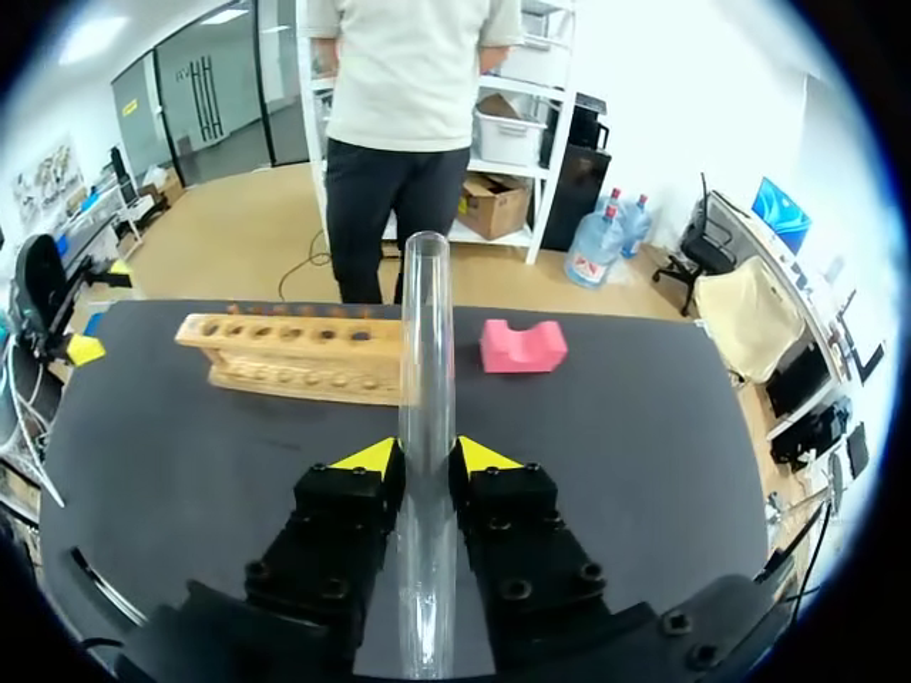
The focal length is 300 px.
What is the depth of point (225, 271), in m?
1.537
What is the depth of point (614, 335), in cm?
35.6
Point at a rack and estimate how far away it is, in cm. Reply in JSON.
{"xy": [558, 98], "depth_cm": 91.7}
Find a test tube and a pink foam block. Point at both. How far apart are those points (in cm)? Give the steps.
Test tube: pixel (429, 370), depth: about 10.6 cm
Pink foam block: pixel (535, 349), depth: about 30.1 cm
Difference across the image: about 10.6 cm
Depth difference = 30.1 - 10.6 = 19.5 cm
Total distance = sqrt(difference across the image^2 + depth difference^2) = sqrt(10.6^2 + 19.5^2) = 22.2 cm
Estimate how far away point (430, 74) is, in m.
0.456
